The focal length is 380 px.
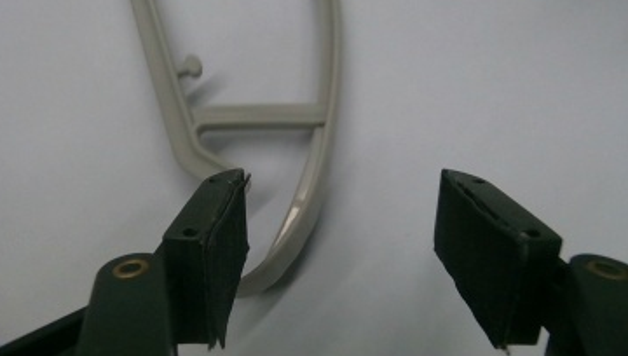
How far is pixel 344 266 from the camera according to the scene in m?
0.133

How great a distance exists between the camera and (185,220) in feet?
0.247

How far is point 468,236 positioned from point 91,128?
15.0 centimetres

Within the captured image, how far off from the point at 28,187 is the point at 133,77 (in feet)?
0.203

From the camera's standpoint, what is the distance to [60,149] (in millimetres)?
152

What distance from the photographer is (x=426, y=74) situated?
166 millimetres

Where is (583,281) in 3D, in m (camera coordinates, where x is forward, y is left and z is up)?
(0.064, -0.045, -0.017)

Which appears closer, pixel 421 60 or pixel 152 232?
pixel 152 232

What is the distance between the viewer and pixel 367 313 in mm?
127

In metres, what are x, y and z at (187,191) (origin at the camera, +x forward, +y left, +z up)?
(0.144, 0.049, -0.005)

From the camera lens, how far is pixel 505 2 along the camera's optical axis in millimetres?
183

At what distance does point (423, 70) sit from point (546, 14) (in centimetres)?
7.0

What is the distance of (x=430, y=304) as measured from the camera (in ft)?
0.419

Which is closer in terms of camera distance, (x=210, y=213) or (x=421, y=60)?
(x=210, y=213)

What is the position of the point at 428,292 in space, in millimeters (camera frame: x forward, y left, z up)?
(129, -39, -39)

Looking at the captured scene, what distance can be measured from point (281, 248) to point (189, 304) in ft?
0.197

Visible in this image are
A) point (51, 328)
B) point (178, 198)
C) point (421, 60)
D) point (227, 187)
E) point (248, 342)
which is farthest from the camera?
point (421, 60)

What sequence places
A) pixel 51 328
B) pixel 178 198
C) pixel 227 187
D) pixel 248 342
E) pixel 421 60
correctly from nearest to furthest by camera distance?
1. pixel 51 328
2. pixel 227 187
3. pixel 248 342
4. pixel 178 198
5. pixel 421 60

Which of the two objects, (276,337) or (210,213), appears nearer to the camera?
(210,213)

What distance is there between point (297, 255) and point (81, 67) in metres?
0.132

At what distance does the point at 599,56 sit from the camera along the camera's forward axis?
16.9 cm

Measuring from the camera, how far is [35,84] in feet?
0.540

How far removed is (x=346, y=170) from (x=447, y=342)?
6.9 cm
